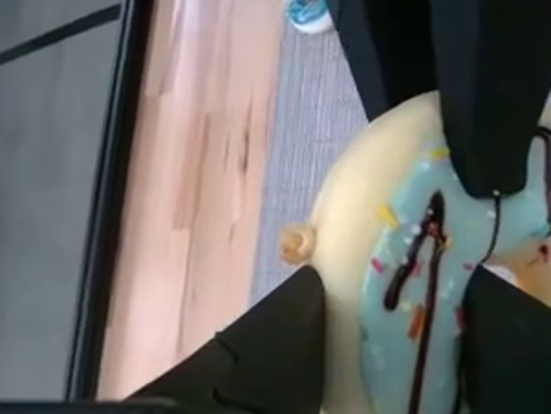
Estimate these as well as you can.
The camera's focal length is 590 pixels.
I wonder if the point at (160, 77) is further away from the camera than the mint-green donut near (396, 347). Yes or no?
Yes
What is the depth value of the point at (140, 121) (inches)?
It's 20.9 inches away.
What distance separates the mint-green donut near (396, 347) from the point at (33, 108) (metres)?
2.876 metres or so.
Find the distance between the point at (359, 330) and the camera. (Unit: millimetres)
88 millimetres or so.
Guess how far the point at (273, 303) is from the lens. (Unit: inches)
3.5 inches from the camera.
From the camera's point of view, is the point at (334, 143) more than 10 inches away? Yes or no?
Yes
